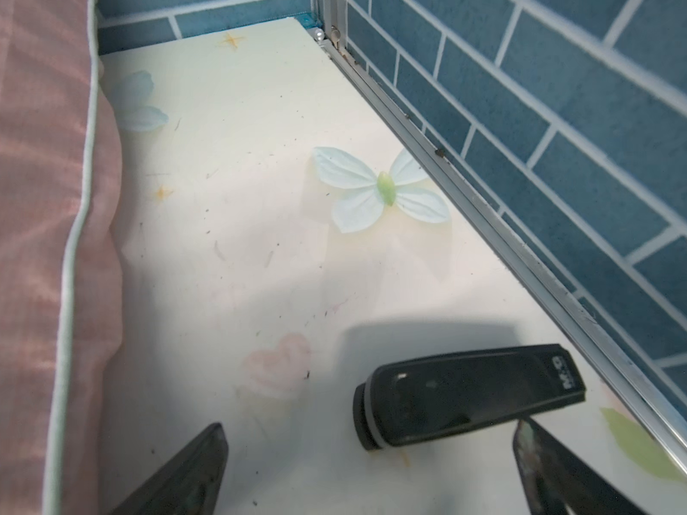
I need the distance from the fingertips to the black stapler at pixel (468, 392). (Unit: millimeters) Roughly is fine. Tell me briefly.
It measures 48 millimetres.
